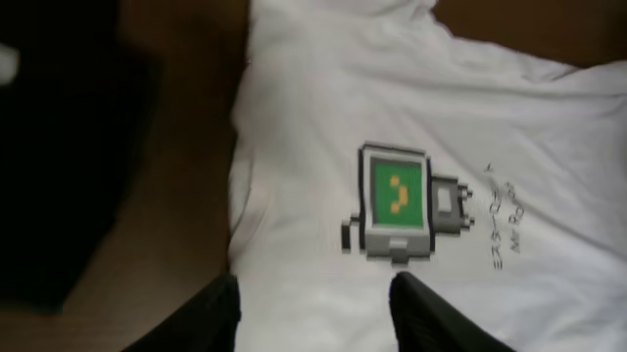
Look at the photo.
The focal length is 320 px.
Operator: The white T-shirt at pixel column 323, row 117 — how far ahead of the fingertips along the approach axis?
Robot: 8.7 in
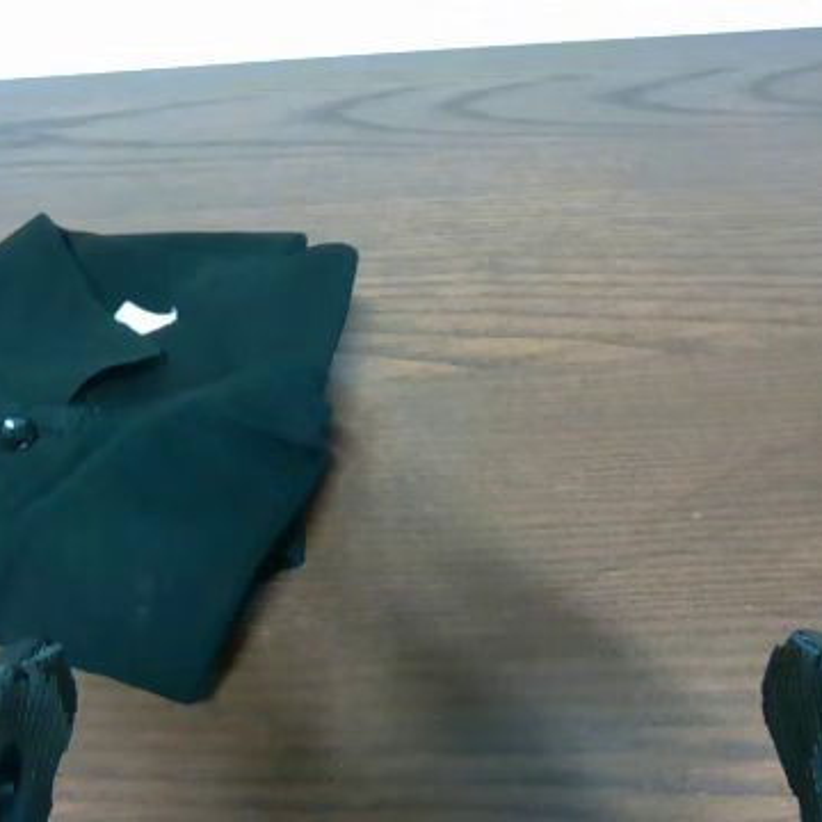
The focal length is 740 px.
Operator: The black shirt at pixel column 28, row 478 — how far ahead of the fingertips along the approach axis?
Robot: 4.8 in
